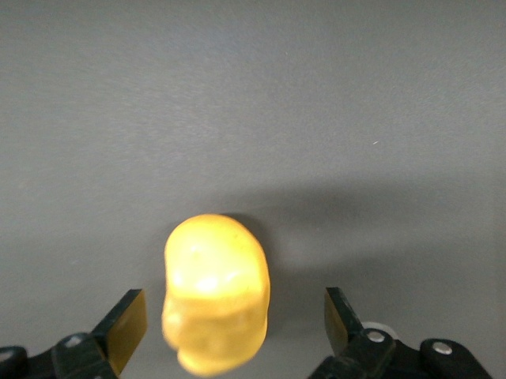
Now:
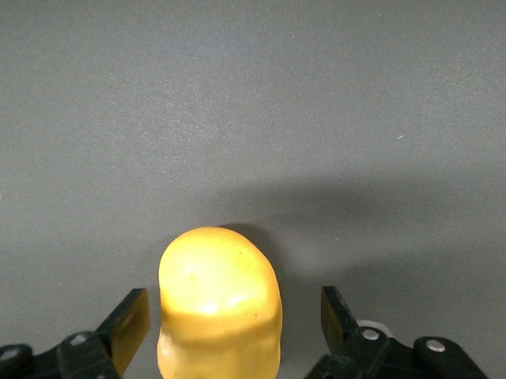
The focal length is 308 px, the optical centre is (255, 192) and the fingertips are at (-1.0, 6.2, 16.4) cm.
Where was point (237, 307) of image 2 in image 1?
[233, 281]
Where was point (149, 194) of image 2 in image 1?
[156, 185]
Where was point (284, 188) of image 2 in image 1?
[274, 184]
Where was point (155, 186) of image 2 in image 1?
[162, 178]
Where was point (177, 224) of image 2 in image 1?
[180, 212]
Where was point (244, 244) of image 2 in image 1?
[239, 230]
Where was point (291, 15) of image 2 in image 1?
[285, 34]
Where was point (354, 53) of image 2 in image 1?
[338, 69]
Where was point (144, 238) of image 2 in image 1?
[151, 223]
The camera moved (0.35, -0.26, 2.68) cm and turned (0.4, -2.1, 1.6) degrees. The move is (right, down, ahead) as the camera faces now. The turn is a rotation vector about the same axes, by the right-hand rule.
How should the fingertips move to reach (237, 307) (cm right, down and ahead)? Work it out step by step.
In image 1: (233, 281)
Lens distortion: small
With the camera's turn undone = (233, 281) rotated by (-0.4, 2.1, -1.6) degrees = (247, 284)
Parallax in y = 284 - 307 = -23 px
Pixels from centre = 284 - 192 = 92 px
Depth = (focal length * move down - pixels from centre * move ahead) / parallax = (308 * (-0.26) - 92 * 2.68) / (-23) = (-80.08 - 246.56) / (-23) = -326.64 / (-23) = 14.2 cm
Right of the camera = (x - centre x) * depth / focal length = (237 - 255) * 14.2 / 308 = -0.8 cm
Down from the camera = (y - centre y) * depth / focal length = (307 - 192) * 14.2 / 308 = 5.3 cm
From the fingertips = (right, down, depth) - fingertips = (-0.8, 5.3, 14.2) - (-1.0, 6.2, 16.4) = (0.2, -0.9, -2.2) cm
Between the fingers? maybe
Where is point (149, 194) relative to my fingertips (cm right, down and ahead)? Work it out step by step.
In image 1: (156, 185)
Lens distortion: small
With the camera's turn undone = (156, 185) rotated by (-0.4, 2.1, -1.6) degrees = (168, 190)
Parallax in x = 168 - 149 = 19 px
Pixels from centre = 168 - 255 = -87 px
Depth = (focal length * move right - pixels from centre * move ahead) / parallax = (308 * 0.35 - (-87) * 2.68) / 19 = (107.8 - (-233.16)) / 19 = 340.96 / 19 = 17.9 cm
Right of the camera = (x - centre x) * depth / focal length = (149 - 255) * 17.9 / 308 = -6.2 cm
Down from the camera = (y - centre y) * depth / focal length = (194 - 192) * 17.9 / 308 = 0.1 cm
From the fingertips = (right, down, depth) - fingertips = (-6.2, 0.1, 17.9) - (-1.0, 6.2, 16.4) = (-5.2, -6.1, 1.5) cm
Between the fingers? no
